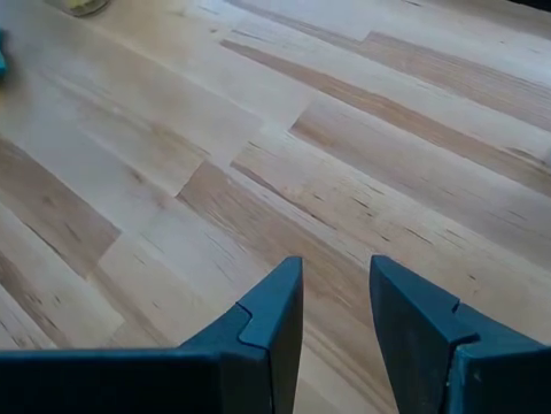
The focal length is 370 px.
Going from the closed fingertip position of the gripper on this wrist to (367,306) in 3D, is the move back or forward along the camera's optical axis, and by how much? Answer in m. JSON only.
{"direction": "forward", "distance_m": 0.119}

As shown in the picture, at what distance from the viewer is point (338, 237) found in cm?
24.8

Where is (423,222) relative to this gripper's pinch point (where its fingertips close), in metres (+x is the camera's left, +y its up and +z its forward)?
(-0.077, 0.009, 0.128)

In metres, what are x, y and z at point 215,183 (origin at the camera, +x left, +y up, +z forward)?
(0.045, 0.018, 0.291)

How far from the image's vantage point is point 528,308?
0.202 m

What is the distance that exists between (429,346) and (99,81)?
1.275 ft

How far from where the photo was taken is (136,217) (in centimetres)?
29.8

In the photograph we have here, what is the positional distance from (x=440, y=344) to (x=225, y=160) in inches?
9.89

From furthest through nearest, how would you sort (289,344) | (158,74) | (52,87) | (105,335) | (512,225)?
1. (52,87)
2. (158,74)
3. (105,335)
4. (512,225)
5. (289,344)

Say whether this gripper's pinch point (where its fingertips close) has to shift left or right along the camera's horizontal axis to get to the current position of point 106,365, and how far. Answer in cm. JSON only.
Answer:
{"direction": "left", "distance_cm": 3.6}

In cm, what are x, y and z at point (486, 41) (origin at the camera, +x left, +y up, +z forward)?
(-16.2, 12.7, 27.1)

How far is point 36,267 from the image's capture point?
0.306 m

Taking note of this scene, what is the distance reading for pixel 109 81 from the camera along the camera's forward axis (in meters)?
0.365

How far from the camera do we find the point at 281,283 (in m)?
0.085

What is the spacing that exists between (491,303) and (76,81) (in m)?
0.403

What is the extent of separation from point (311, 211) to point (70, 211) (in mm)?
201

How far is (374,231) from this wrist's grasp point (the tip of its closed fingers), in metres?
0.143

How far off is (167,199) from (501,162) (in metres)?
0.243

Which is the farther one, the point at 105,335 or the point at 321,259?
the point at 105,335

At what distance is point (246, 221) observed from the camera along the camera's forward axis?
0.271 metres

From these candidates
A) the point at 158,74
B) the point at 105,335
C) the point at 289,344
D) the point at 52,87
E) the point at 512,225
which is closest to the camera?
the point at 289,344

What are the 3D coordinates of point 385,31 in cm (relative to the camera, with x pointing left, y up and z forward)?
(-9.1, 14.5, 30.0)

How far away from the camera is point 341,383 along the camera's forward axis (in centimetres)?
21.6

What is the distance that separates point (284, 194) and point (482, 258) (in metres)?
0.138

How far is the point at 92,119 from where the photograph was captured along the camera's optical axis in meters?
0.352

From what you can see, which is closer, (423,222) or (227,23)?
(423,222)

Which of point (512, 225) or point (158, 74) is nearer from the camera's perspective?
point (512, 225)
